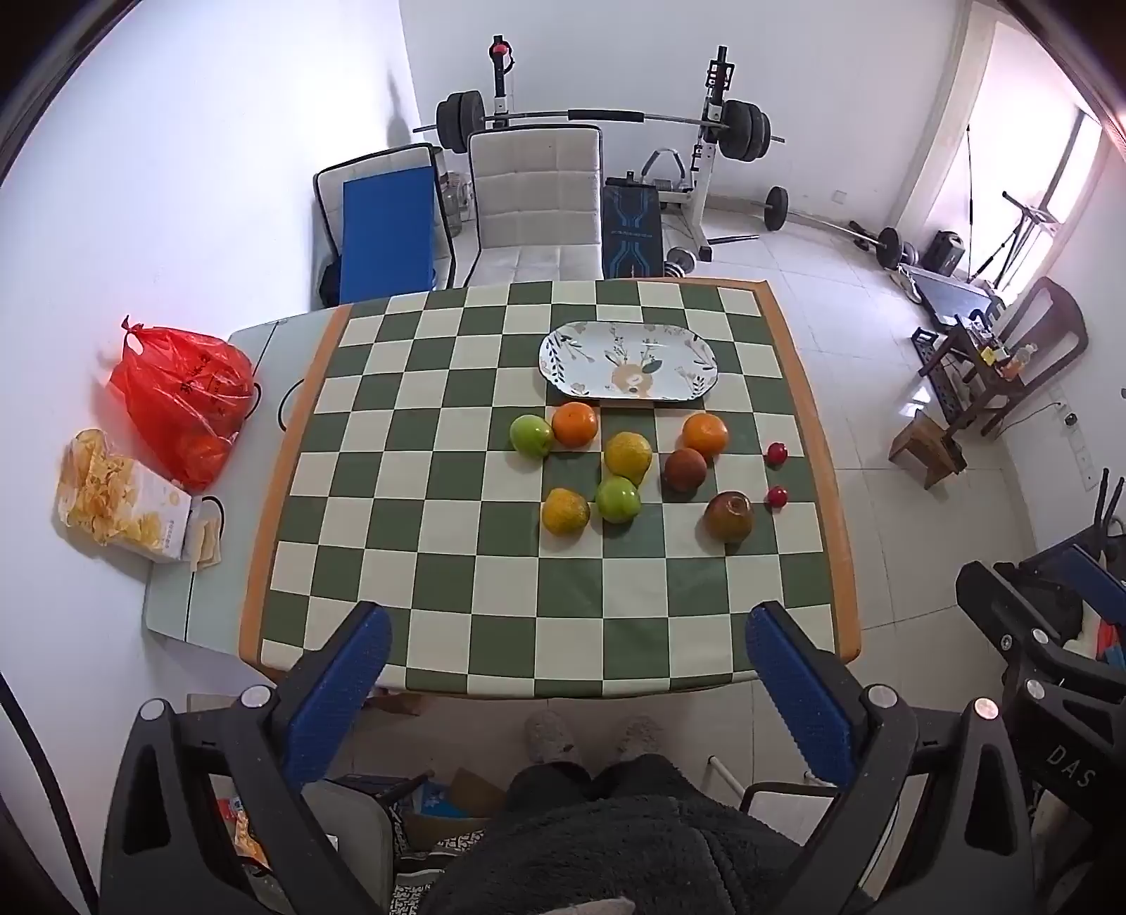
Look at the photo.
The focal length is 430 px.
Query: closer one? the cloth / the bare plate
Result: The cloth.
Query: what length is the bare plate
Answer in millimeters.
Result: 277mm.
